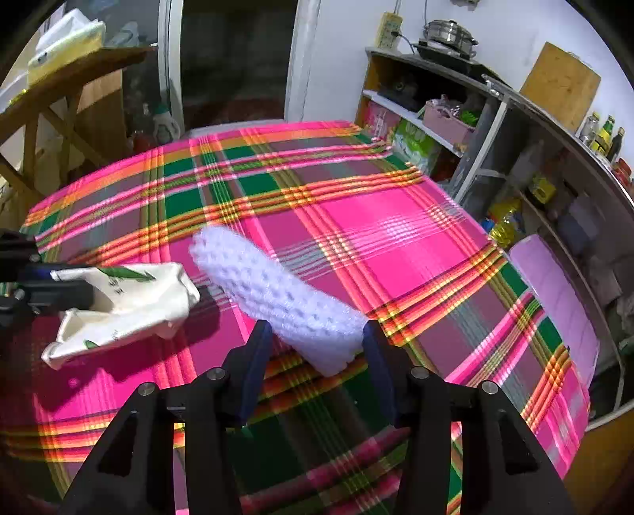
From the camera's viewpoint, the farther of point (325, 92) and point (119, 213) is point (325, 92).
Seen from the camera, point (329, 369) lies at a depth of 12 cm.
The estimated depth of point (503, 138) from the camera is 57 cm.
